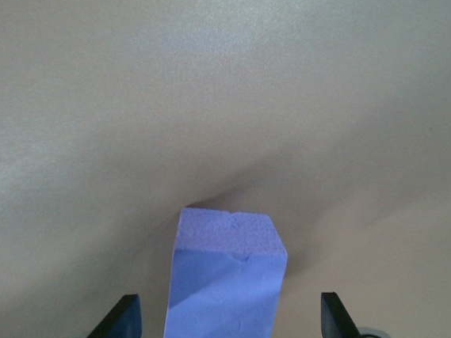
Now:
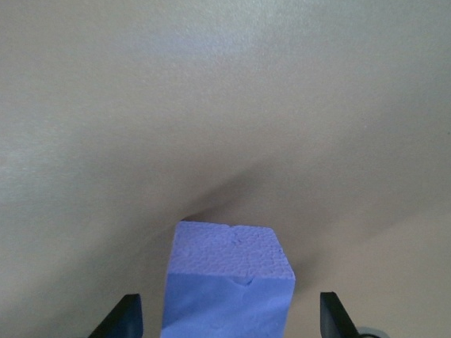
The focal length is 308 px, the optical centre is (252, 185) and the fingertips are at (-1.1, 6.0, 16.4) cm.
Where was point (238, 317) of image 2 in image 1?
[236, 290]
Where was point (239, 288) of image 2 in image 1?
[237, 263]
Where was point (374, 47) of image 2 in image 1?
[361, 50]
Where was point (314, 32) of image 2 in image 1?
[306, 36]
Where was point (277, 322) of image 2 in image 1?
[271, 295]
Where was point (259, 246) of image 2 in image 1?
[256, 229]
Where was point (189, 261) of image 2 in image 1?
[193, 240]
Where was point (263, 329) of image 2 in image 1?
[259, 301]
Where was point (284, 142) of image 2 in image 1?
[280, 136]
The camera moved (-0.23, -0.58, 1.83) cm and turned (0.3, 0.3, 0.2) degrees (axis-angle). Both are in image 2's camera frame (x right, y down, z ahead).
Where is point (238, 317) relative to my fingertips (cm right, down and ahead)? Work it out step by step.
Match in image 1: (236, 290)
Lens distortion: small
Corrected for the turn = (236, 290) rotated by (-0.3, -0.3, -0.2) degrees = (235, 292)
Disparity in y = 292 - 317 = -25 px
Pixels from centre = 292 - 185 = 107 px
Depth = (focal length * move down - pixels from centre * move ahead) / disparity = (308 * (-0.58) - 107 * 1.83) / (-25) = (-178.64 - 195.81) / (-25) = -374.45 / (-25) = 15.0 cm
Right of the camera = (x - centre x) * depth / focal length = (238 - 252) * 15.0 / 308 = -0.7 cm
Down from the camera = (y - centre y) * depth / focal length = (317 - 185) * 15.0 / 308 = 6.4 cm
Offset = (right, down, depth) - fingertips = (-0.7, 6.4, 15.0) - (-1.1, 6.0, 16.4) = (0.4, 0.4, -1.4) cm
Between the fingers? yes
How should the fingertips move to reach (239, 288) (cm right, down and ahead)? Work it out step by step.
Match in image 1: (237, 263)
Lens distortion: small
Corrected for the turn = (237, 263) rotated by (-0.3, -0.3, -0.2) degrees = (236, 265)
Disparity in y = 265 - 288 = -23 px
Pixels from centre = 265 - 185 = 80 px
Depth = (focal length * move down - pixels from centre * move ahead) / disparity = (308 * (-0.58) - 80 * 1.83) / (-23) = (-178.64 - 146.4) / (-23) = -325.04 / (-23) = 14.1 cm
Right of the camera = (x - centre x) * depth / focal length = (239 - 252) * 14.1 / 308 = -0.6 cm
Down from the camera = (y - centre y) * depth / focal length = (288 - 185) * 14.1 / 308 = 4.7 cm
Offset = (right, down, depth) - fingertips = (-0.6, 4.7, 14.1) - (-1.1, 6.0, 16.4) = (0.5, -1.3, -2.3) cm
Between the fingers? maybe
